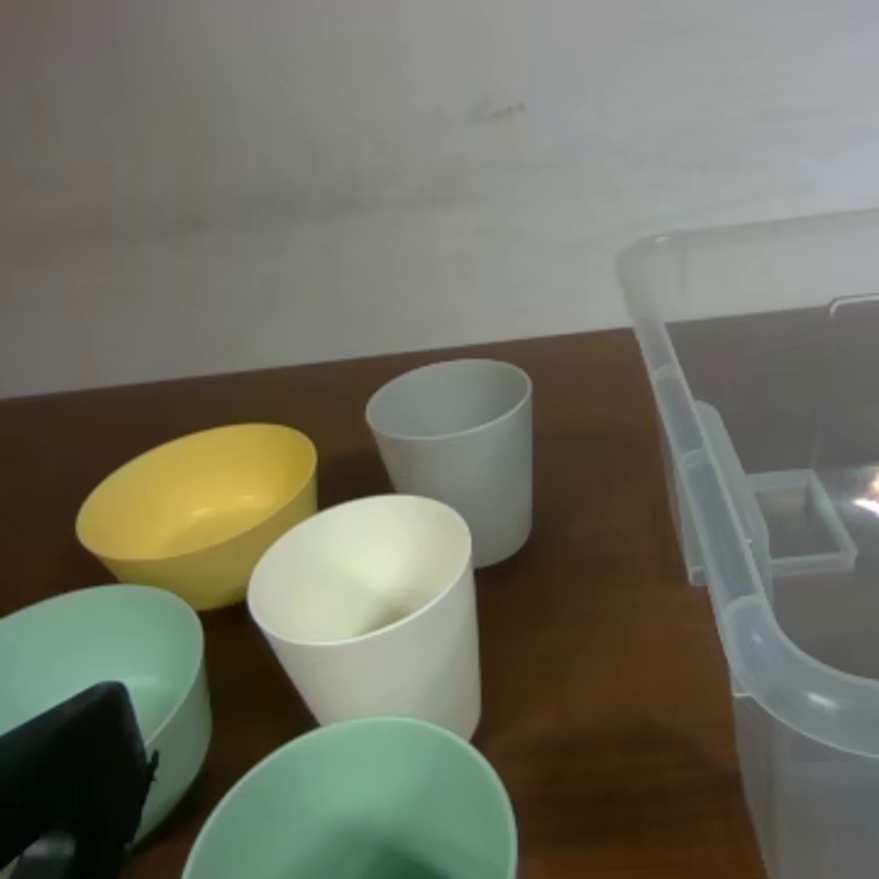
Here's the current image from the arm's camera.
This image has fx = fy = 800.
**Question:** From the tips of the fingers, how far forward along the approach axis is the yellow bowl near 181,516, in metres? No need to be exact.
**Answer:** 0.31

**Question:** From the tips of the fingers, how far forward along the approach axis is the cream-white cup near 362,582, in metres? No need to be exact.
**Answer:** 0.18

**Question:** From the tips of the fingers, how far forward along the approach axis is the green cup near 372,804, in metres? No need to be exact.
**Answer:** 0.08

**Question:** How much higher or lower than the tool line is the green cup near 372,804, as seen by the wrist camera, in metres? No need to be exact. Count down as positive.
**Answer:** 0.11

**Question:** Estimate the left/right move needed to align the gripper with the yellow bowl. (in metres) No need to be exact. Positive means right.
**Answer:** -0.20

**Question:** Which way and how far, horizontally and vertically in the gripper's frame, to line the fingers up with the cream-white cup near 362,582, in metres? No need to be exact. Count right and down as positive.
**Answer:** [-0.07, 0.11]

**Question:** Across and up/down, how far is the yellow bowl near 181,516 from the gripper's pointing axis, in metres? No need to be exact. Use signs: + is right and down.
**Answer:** [-0.20, 0.16]

